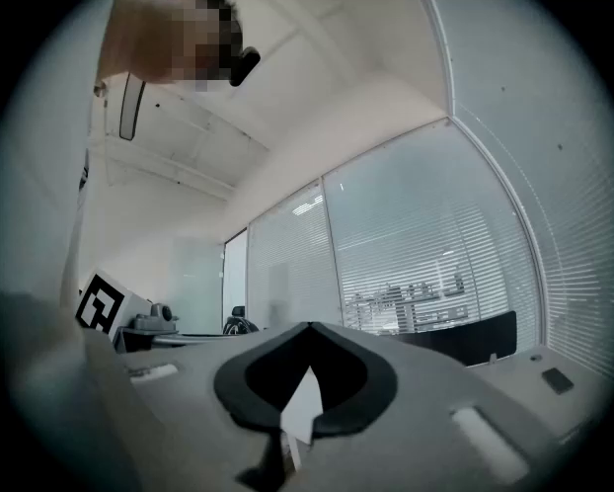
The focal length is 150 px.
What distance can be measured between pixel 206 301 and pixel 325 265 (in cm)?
202.1

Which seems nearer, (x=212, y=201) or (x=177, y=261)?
(x=177, y=261)

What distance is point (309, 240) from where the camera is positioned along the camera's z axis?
125.0cm

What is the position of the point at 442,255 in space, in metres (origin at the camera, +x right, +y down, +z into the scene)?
(0.728, 0.051, 0.630)

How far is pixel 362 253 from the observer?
3.075 ft

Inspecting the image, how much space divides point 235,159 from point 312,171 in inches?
66.96

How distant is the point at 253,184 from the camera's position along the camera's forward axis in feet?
7.160

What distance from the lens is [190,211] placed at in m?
2.191

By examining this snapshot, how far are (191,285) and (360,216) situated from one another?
2.430 m

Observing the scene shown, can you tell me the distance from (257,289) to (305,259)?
72.6cm

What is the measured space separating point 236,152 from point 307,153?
56.21 inches

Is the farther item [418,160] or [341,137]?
[341,137]

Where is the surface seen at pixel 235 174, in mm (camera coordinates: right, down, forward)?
(-1333, -1326, 2471)

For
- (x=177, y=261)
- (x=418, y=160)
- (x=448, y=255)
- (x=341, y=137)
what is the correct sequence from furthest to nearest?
(x=177, y=261)
(x=341, y=137)
(x=418, y=160)
(x=448, y=255)

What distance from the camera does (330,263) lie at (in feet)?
3.541

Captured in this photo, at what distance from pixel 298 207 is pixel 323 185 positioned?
32.1 cm

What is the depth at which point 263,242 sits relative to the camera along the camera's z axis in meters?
1.667

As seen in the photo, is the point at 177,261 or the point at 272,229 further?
the point at 177,261

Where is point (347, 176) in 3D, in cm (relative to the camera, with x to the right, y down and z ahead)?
(33.3, -57.2, 113.0)

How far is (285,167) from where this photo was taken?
1728 millimetres

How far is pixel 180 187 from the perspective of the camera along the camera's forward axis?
213.1 centimetres

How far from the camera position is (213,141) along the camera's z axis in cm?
186.2

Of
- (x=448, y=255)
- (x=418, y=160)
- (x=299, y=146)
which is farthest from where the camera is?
(x=299, y=146)
